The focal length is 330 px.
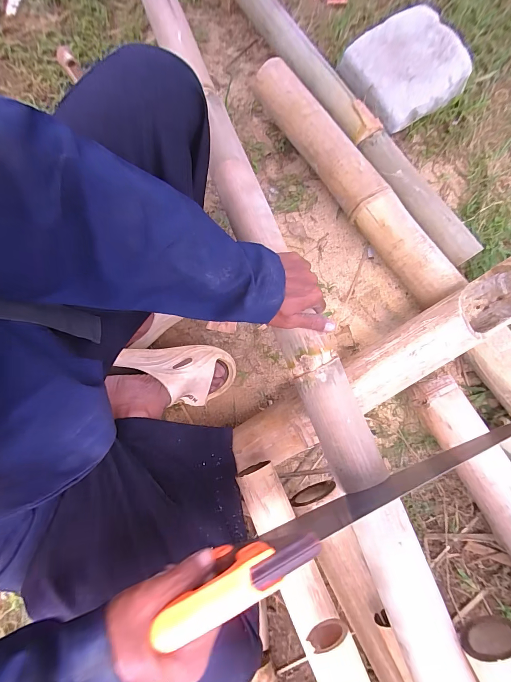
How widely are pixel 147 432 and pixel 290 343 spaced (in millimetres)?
261

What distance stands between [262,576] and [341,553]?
0.255 m

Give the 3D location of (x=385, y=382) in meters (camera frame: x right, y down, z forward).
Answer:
(0.200, 0.064, 0.503)

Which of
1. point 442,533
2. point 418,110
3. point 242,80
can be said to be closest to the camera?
point 442,533

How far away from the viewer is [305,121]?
64.9cm

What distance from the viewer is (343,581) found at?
1.500 feet

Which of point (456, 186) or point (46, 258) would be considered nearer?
point (46, 258)

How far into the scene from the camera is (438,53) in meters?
0.638

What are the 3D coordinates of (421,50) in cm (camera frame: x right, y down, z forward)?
(31.6, -55.3, 64.1)

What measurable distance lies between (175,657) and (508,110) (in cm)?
104.9

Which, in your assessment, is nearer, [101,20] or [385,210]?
[385,210]

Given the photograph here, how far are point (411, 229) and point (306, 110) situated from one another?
30.8cm

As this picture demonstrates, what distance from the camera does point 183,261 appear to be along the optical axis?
1.094 ft

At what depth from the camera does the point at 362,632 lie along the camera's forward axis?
44.2 centimetres

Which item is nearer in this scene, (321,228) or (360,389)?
(360,389)

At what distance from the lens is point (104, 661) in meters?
0.230

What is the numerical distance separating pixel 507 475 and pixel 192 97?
0.667 metres

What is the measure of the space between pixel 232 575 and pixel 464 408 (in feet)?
1.506

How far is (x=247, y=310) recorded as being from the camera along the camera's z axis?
40.9cm

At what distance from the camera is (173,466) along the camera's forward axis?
1.629 ft

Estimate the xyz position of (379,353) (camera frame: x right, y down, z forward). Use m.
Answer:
(0.194, 0.020, 0.515)

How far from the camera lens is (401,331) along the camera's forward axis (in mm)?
525

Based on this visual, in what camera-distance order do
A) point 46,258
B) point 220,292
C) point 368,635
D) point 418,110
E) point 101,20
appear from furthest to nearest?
point 101,20
point 418,110
point 368,635
point 220,292
point 46,258
